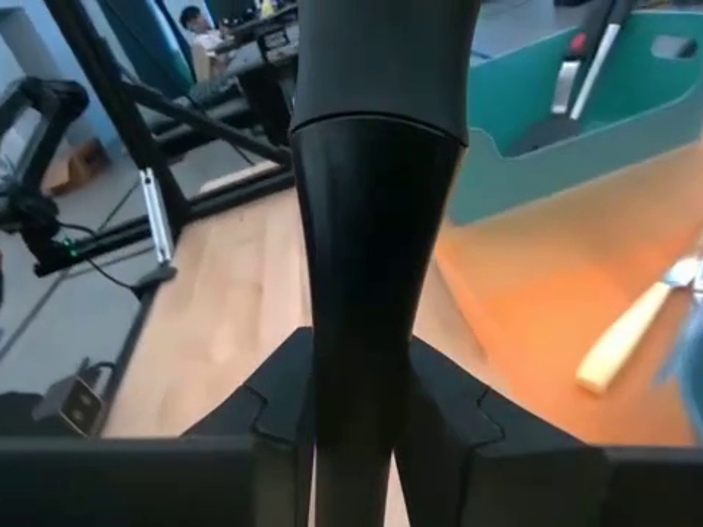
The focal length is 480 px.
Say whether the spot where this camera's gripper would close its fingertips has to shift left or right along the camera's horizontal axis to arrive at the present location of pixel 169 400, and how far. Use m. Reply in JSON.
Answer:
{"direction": "left", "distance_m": 0.170}

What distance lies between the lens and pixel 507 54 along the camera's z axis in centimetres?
55.3

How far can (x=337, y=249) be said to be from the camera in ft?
0.245

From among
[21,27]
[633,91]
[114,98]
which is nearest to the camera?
[633,91]

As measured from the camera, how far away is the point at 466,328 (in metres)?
0.388

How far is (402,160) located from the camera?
7.0 centimetres

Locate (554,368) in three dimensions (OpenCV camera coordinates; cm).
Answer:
(13.5, 7.0, 32.7)

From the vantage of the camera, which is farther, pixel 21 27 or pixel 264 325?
pixel 21 27

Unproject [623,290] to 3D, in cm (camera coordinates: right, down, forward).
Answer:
(20.1, 2.0, 36.7)

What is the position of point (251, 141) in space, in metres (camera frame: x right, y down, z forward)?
(-0.164, -0.198, 0.761)

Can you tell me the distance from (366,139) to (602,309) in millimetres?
345

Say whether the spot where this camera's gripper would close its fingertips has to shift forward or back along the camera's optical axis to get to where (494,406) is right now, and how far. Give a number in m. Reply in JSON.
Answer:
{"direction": "back", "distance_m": 0.039}

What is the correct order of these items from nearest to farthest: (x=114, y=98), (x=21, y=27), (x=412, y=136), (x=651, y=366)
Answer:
(x=412, y=136)
(x=651, y=366)
(x=114, y=98)
(x=21, y=27)

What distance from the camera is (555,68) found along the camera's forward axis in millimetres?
566

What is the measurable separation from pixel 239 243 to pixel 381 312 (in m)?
0.611

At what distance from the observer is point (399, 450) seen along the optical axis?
92 mm

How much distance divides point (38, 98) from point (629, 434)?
979 mm

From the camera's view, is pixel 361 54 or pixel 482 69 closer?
pixel 361 54

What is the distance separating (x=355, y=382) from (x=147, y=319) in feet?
1.800

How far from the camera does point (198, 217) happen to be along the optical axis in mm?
795

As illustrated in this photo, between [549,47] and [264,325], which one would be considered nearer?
[264,325]

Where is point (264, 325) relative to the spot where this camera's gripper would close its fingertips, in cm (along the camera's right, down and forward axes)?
(-9.1, 4.4, 36.9)

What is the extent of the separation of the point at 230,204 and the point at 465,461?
76.8 cm

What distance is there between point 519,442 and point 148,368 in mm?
484

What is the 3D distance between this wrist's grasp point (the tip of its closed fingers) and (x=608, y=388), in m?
0.255

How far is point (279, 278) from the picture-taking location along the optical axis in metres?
0.546

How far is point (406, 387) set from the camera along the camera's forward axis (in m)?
0.085
